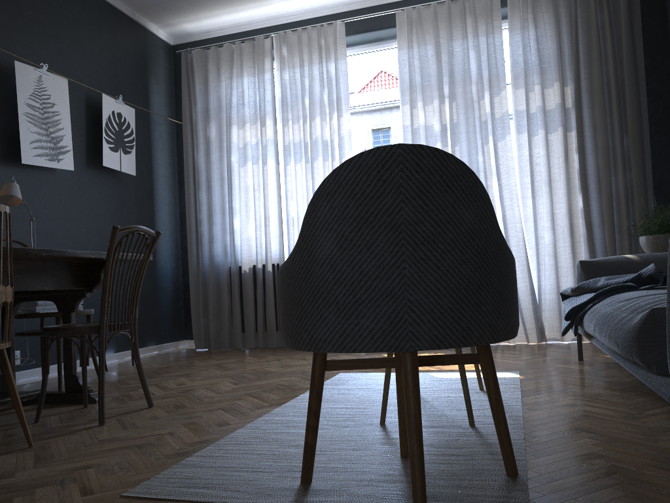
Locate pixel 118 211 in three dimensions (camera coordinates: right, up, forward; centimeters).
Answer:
(-177, 40, 473)

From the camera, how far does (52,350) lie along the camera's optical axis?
3.96 m

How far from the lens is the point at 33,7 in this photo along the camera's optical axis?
400 centimetres

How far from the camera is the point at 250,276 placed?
17.0 feet

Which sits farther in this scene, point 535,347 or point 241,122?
point 241,122

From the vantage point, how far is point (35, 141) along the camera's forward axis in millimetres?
3816

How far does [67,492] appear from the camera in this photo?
60.8 inches

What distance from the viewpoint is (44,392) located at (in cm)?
248

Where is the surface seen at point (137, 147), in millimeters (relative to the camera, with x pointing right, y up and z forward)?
(-1717, 980, 5032)

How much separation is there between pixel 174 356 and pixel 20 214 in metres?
1.68

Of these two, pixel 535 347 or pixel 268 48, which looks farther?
pixel 268 48

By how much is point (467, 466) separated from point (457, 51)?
390cm

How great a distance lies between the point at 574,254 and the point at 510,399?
2.31 m

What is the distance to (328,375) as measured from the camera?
11.0 ft

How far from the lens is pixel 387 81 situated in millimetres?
5251

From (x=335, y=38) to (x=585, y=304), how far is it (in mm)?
3279

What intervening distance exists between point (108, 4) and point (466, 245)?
458 centimetres

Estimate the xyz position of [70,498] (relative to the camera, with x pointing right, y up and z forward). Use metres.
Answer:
(-0.68, -0.61, 1.50)

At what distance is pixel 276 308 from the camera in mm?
5109

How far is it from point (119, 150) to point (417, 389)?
3.99 m

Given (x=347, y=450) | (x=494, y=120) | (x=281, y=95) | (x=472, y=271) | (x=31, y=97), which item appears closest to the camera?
(x=472, y=271)

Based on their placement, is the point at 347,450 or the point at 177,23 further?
the point at 177,23

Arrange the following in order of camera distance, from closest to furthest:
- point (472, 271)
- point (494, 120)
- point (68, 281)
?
point (472, 271)
point (68, 281)
point (494, 120)
